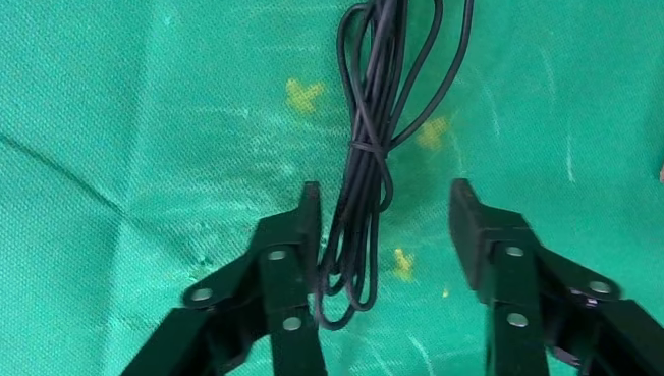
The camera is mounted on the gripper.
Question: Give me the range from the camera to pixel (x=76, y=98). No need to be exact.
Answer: about 16 cm

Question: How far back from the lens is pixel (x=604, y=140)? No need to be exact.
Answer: about 20 cm

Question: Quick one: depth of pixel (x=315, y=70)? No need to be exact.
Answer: about 17 cm

